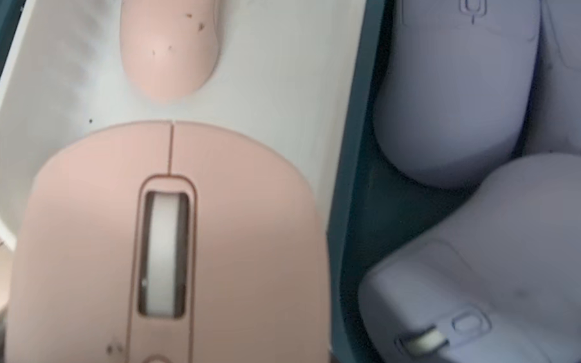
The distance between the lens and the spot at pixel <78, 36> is 22.0 cm.
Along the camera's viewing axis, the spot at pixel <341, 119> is 17.4 cm out.
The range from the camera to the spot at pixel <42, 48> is 19.3 cm.
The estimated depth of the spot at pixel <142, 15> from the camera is 21.3 cm.
